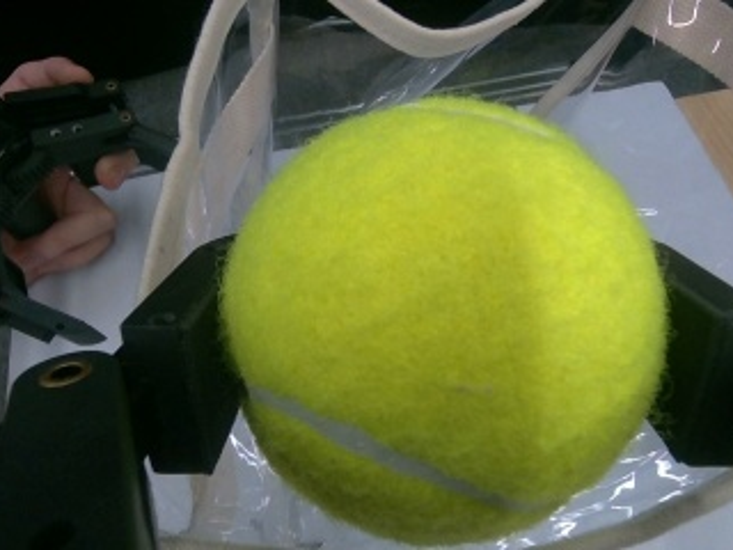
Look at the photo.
the yellow-green tennis ball at pixel column 440, row 315 range from camera = 6.1 centimeters
the surface at column 269, row 486 range from camera = 27.9 centimeters
the surface at column 388, row 358 range from camera = 6.2 centimeters
